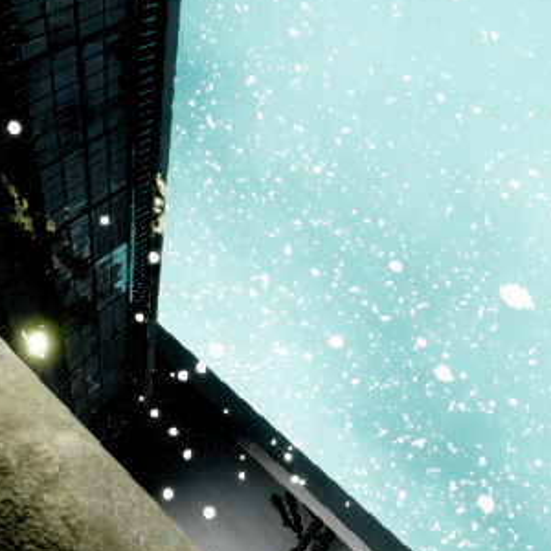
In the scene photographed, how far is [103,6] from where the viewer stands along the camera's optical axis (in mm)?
5714

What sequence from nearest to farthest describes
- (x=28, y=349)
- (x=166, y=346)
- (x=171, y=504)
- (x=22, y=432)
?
(x=22, y=432) → (x=28, y=349) → (x=171, y=504) → (x=166, y=346)

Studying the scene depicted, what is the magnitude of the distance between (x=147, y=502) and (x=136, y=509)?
0.43 feet

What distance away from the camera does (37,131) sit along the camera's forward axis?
6.11 meters

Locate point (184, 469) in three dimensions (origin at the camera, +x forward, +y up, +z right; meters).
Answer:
(17.90, -5.58, -2.78)

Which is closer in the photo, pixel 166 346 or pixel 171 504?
pixel 171 504

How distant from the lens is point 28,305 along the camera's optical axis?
7.88 meters

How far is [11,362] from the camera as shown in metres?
2.67

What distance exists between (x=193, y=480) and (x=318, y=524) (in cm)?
375

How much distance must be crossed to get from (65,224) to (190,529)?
1209 cm

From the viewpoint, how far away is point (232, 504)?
17653 millimetres

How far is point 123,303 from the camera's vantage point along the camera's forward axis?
1062cm

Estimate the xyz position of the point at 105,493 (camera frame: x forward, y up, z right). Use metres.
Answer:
(2.35, -0.83, -0.67)

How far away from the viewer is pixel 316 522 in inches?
699

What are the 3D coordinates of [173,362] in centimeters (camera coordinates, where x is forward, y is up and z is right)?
(1863, -263, -329)

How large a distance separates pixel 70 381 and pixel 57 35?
673 cm

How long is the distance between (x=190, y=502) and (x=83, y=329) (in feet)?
30.4

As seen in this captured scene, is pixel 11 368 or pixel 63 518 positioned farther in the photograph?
pixel 11 368

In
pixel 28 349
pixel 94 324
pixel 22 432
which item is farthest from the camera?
pixel 94 324

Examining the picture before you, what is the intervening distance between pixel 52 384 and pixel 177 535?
832cm

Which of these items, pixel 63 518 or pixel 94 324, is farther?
pixel 94 324

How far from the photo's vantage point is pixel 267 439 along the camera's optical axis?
1788cm

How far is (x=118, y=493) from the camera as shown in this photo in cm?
240
